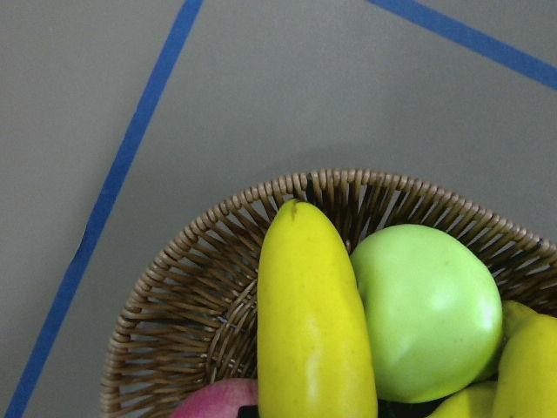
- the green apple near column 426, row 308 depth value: 147 millimeters
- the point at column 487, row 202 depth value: 219 millimeters
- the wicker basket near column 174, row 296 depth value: 203 millimeters
